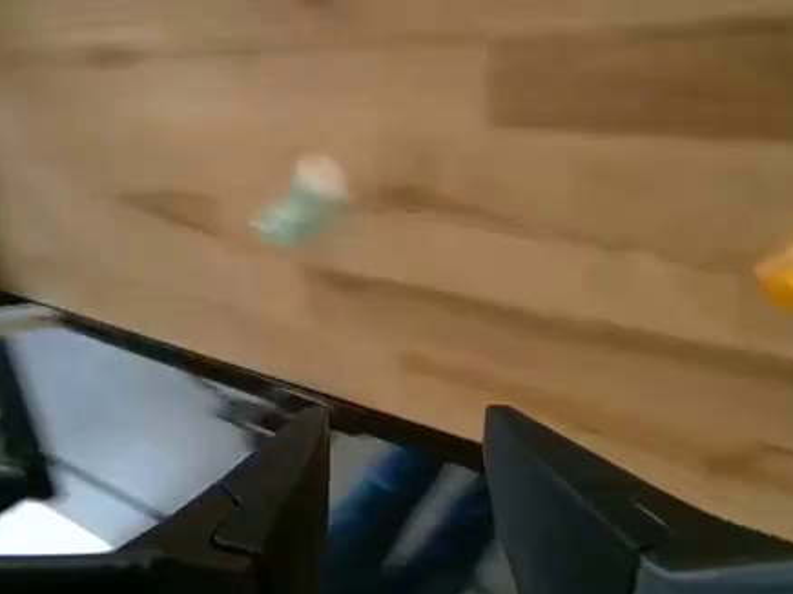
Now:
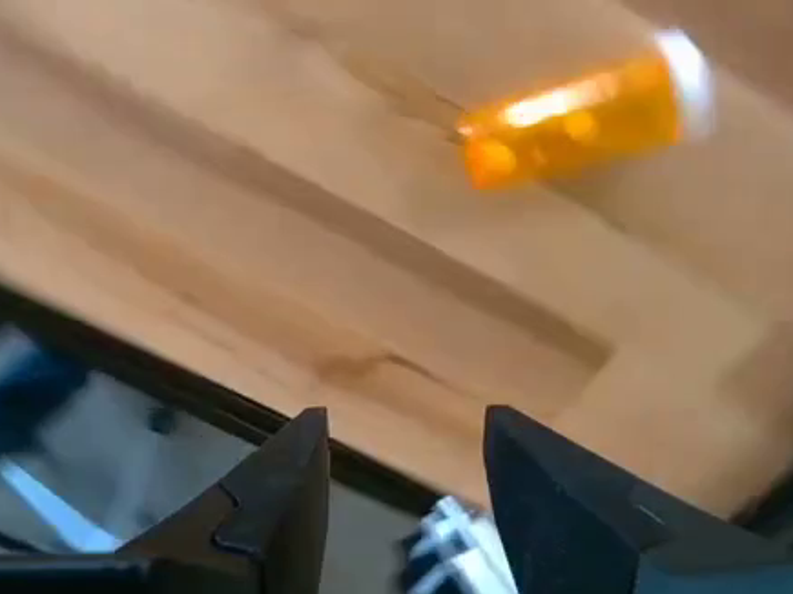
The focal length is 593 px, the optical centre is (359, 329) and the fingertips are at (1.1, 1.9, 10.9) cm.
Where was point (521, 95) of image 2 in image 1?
out of view
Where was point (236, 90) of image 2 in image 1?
[590, 292]
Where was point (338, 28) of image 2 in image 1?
[649, 238]
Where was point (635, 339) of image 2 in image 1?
out of view
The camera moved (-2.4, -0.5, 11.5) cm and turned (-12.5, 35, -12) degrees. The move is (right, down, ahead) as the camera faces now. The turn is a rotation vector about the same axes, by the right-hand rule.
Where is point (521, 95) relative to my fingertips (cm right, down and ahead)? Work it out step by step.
In image 1: out of view, so can't triangulate
Depth by eye ~ 17.9 cm
Right of the camera = (x - centre x) * depth / focal length = (521 - 359) * 17.9 / 593 = 4.9 cm
Down from the camera = (y - centre y) * depth / focal length = (95 - 329) * 17.9 / 593 = -7.1 cm
From the fingertips = (right, down, depth) - fingertips = (4.9, -7.1, 17.9) - (1.1, 1.9, 10.9) = (3.8, -9.0, 7.0) cm
Would the fingertips close on that exact spot? no
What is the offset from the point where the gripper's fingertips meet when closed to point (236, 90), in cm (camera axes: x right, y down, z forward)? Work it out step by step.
In image 1: (590, 292)
Lens distortion: small
Corrected for the turn = (590, 292) rotated by (12.5, -35, 12) degrees = (234, 170)
Shift in y = 170 - 90 = 80 px
Pixels from centre = 170 - 329 = -159 px
Depth = (focal length * move down - pixels from centre * move ahead) / shift = (593 * (-0.5) - (-159) * 11.5) / 80 = (-296.5 - (-1828.5)) / 80 = 1532 / 80 = 19.1 cm
Right of the camera = (x - centre x) * depth / focal length = (236 - 359) * 19.1 / 593 = -4.0 cm
Down from the camera = (y - centre y) * depth / focal length = (90 - 329) * 19.1 / 593 = -7.7 cm
From the fingertips = (right, down, depth) - fingertips = (-4.0, -7.7, 19.1) - (1.1, 1.9, 10.9) = (-5.1, -9.6, 8.2) cm
Would the fingertips close on that exact spot? no
